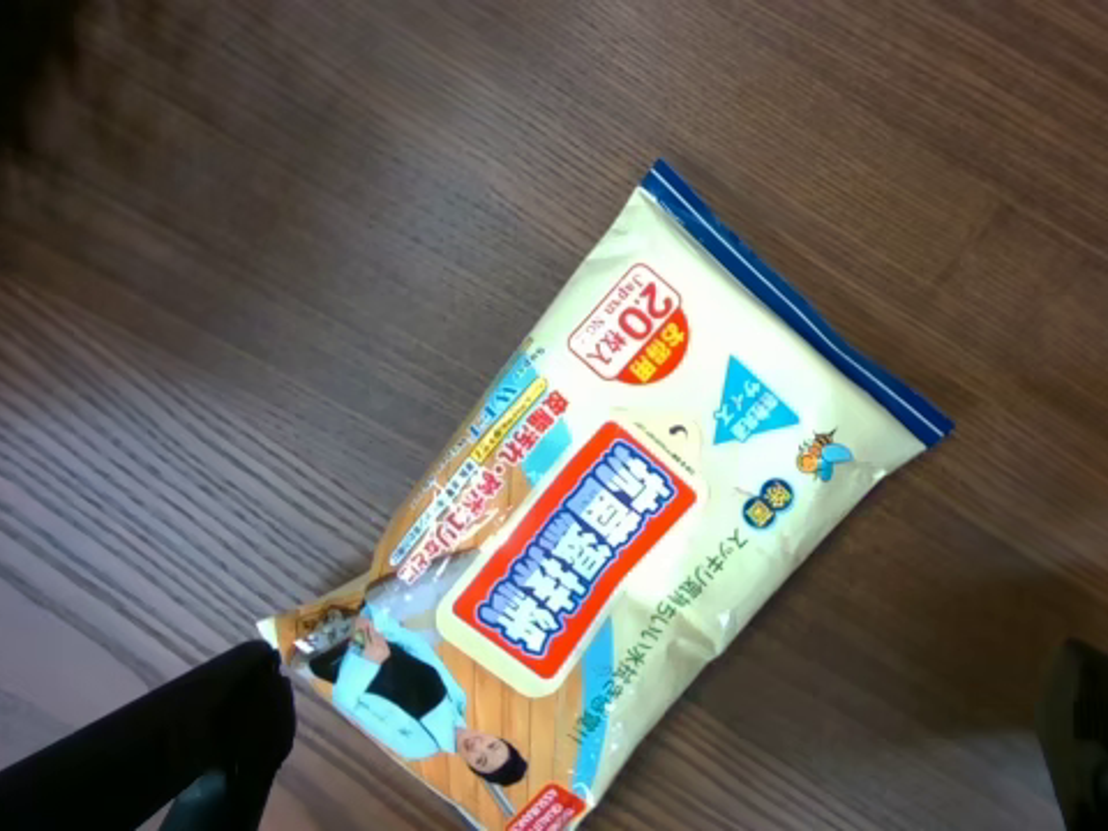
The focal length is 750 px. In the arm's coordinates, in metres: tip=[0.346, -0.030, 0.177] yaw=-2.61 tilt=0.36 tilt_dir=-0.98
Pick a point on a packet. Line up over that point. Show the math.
Packet: pixel (682, 430)
Going straight down, the gripper lands at: (673, 471)
Error right in the image ≈ 0.003 m
Error up in the image ≈ 0.015 m
Image right, in the arm's axes = (cos(yaw), sin(yaw)) = (cos(-2.61), sin(-2.61)) = (-0.862, -0.507)
Image up, in the arm's axes = (-sin(yaw), cos(yaw)) = (0.507, -0.862)
Move = error right × image right + error up × image up = 0.003 × (-0.862, -0.507) + 0.015 × (0.507, -0.862) = (0.005, -0.014) m
New position = tip + move = (0.346, -0.030) + (0.005, -0.014) = (0.351, -0.044) m
Distance to move = √(0.005² + (-0.014)²) = 0.015 m
Lined up already (within 0.02 m)? 0.015 < 0.02, so yes
